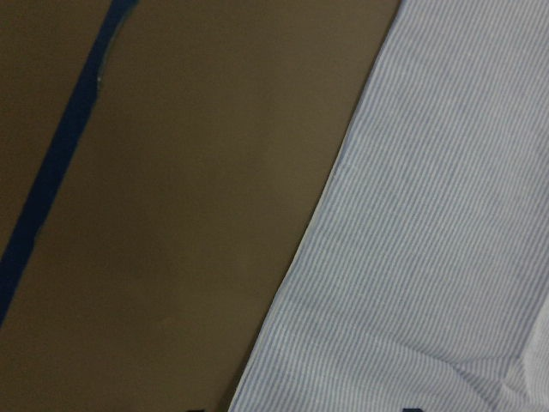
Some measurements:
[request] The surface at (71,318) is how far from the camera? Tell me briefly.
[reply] Maybe 170 mm.
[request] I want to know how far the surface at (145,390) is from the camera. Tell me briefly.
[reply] It's 177 mm away.
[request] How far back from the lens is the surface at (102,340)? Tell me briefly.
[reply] Approximately 172 mm.
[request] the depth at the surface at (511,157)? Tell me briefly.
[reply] 205 mm, roughly.
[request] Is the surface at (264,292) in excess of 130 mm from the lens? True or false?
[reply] True.
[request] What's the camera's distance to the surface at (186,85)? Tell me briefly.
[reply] 174 mm or so.
